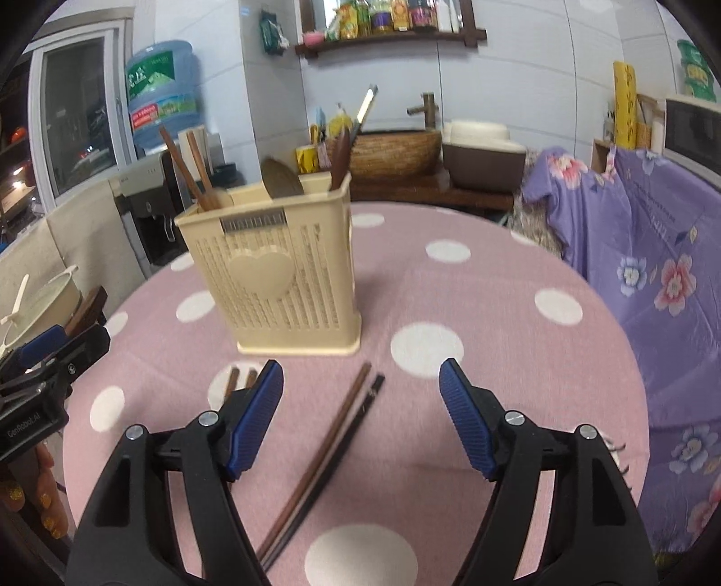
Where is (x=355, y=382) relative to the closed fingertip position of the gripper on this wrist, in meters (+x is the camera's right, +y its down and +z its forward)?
(-0.006, 0.043, 0.103)

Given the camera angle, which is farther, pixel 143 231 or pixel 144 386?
pixel 143 231

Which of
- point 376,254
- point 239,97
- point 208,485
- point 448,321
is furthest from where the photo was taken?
point 239,97

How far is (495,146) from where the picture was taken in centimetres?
54.1

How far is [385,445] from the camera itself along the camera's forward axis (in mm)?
185

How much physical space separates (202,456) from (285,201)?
0.16 m

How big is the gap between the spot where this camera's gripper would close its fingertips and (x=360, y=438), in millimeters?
99

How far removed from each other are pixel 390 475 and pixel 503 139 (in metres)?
0.71

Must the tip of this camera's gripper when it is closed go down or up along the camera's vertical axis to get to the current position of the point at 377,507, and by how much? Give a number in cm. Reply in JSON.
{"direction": "down", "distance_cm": 10.9}

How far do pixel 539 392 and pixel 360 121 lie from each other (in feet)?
0.93

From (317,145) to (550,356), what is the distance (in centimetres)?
108.6

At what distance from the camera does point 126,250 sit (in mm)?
778

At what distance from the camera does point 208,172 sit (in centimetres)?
69.5

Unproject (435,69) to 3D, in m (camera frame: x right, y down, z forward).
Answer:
(0.295, -0.876, 0.802)

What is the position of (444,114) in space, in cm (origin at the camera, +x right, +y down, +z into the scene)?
(33.5, -71.0, 91.4)

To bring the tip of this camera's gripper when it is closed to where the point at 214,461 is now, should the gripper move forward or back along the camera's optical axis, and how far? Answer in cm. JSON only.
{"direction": "back", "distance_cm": 7.5}

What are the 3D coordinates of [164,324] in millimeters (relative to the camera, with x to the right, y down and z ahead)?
(-284, 48, 325)

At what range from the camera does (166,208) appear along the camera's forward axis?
69.7 cm

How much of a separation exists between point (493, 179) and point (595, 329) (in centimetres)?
49.1

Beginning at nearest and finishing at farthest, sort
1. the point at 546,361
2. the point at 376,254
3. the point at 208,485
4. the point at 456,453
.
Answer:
1. the point at 208,485
2. the point at 456,453
3. the point at 546,361
4. the point at 376,254

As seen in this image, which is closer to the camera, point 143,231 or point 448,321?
point 448,321

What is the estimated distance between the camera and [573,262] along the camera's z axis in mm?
559

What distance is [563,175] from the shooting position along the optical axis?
1.751 ft

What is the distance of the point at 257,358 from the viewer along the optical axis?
0.880 feet

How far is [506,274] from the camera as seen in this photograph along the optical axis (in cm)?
34.7

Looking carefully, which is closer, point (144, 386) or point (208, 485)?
point (208, 485)

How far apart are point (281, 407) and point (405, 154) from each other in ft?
2.34
